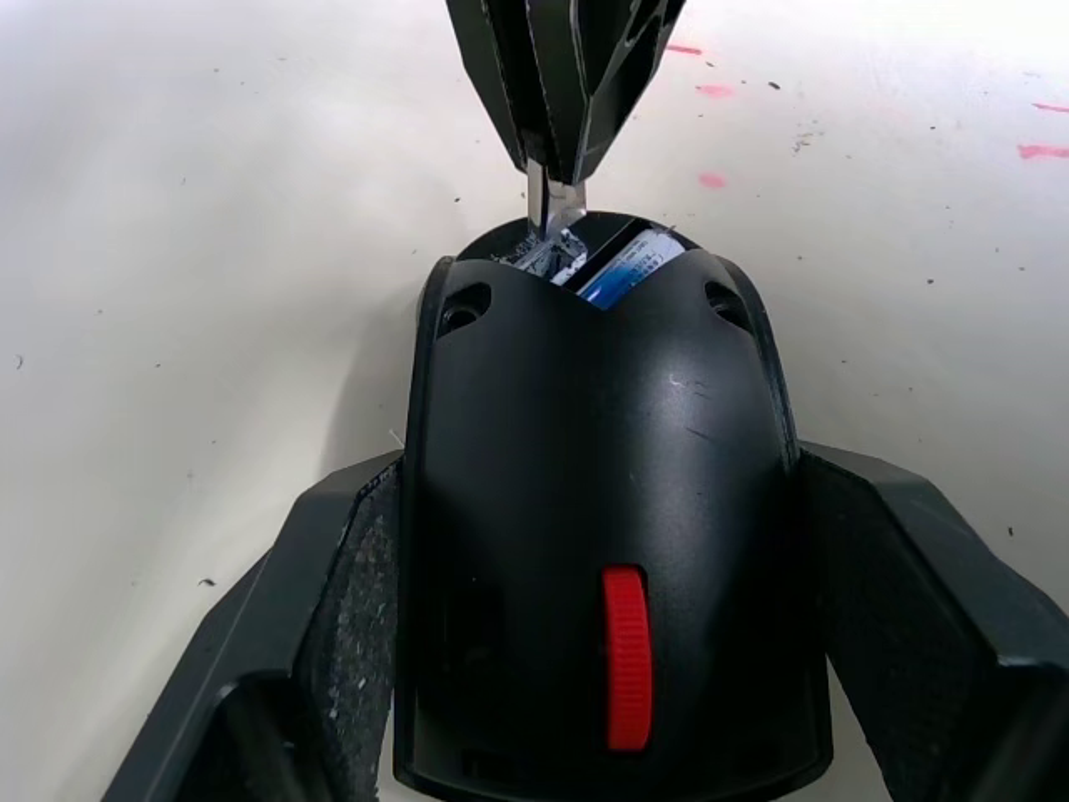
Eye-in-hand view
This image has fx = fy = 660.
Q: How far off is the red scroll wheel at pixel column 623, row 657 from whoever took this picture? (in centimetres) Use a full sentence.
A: The distance from the camera to the red scroll wheel at pixel column 623, row 657 is 7.5 cm.
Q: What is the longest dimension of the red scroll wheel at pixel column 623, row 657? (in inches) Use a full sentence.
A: The overall length of the red scroll wheel at pixel column 623, row 657 works out to 0.8 in.
